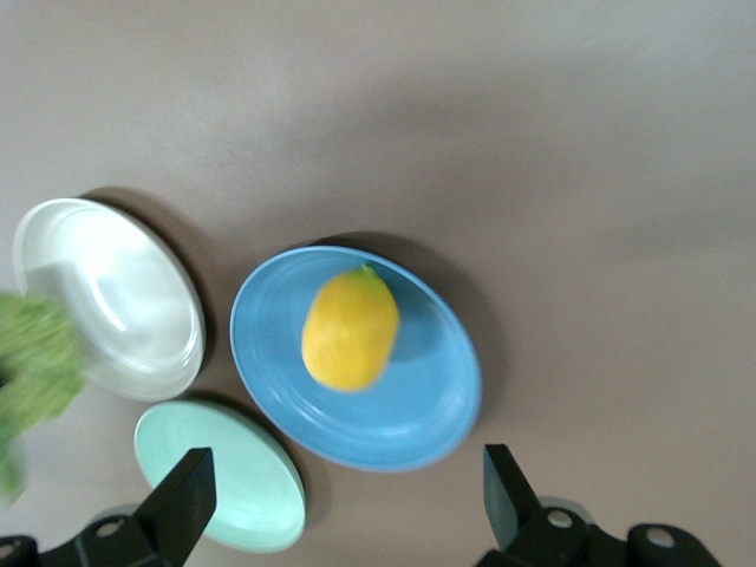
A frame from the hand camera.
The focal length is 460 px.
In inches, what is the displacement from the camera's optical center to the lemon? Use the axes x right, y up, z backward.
(-0.8, -1.1, -11.3)
